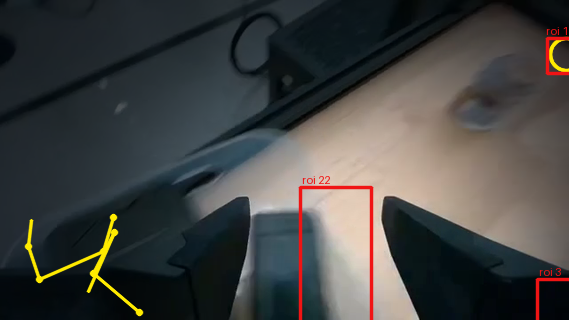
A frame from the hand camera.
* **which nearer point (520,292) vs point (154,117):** point (520,292)
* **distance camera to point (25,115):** 121 cm
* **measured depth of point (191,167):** 20 cm
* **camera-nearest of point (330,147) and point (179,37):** point (330,147)
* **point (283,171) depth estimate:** 23 cm
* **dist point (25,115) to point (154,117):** 54 cm
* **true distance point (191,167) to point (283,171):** 7 cm
